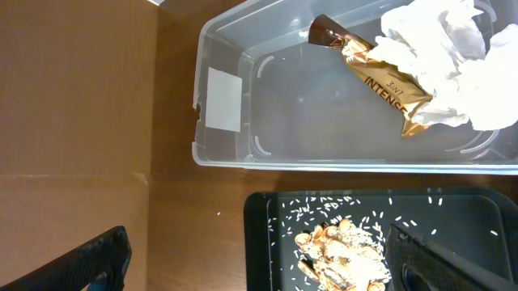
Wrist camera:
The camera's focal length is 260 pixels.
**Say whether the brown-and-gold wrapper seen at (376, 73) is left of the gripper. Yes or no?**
No.

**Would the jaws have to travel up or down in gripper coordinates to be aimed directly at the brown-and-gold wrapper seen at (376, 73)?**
Up.

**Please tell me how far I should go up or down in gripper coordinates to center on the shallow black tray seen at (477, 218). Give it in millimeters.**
87 mm down.

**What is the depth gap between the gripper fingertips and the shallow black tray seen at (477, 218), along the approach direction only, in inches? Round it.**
4 in.

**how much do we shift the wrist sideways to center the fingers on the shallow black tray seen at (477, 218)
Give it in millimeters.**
194 mm to the right.

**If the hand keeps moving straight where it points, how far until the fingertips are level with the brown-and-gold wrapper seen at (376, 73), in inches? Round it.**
8 in.

